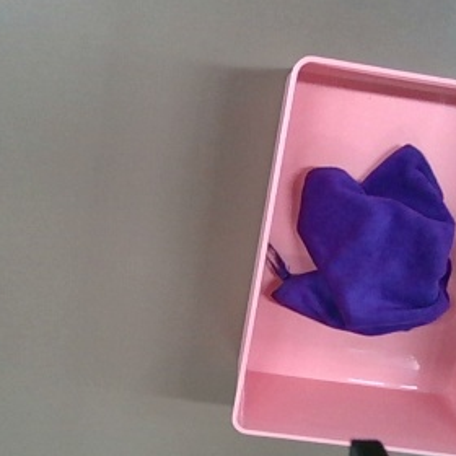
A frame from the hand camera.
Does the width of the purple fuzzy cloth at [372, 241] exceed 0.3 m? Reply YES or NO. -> NO.
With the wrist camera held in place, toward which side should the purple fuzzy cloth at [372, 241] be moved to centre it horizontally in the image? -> Left.
